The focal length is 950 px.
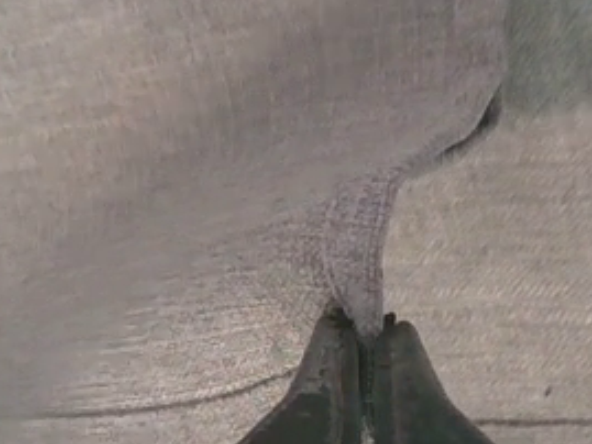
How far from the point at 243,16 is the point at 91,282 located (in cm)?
8.3

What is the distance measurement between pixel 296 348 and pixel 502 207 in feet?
0.21

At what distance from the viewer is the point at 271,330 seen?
0.22m

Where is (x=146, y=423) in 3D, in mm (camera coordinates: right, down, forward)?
(-38, 52, 250)

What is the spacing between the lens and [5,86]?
0.23 meters

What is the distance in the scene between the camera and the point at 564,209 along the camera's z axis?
0.18 metres

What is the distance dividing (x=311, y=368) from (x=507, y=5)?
81 millimetres

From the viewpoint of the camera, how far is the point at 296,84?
19.2 cm

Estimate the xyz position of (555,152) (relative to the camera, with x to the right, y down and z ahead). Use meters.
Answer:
(0.049, -0.013, 0.175)

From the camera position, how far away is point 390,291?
0.20m

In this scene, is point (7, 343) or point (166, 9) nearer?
point (166, 9)

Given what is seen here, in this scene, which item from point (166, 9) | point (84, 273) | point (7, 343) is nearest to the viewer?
point (166, 9)

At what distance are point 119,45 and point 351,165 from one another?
5.7 centimetres

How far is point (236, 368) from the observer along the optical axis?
0.754ft

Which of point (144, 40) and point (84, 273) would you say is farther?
point (84, 273)

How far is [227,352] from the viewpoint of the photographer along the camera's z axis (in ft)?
0.75

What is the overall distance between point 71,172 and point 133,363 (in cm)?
5.1

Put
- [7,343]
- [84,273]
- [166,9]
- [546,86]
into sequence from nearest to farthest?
1. [546,86]
2. [166,9]
3. [84,273]
4. [7,343]

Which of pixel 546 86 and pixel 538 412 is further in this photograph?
pixel 538 412

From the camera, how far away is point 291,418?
10.2cm

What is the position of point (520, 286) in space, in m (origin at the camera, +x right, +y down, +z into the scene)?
(0.046, 0.013, 0.189)

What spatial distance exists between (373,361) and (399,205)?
0.240 ft

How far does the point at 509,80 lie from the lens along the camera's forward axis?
172mm
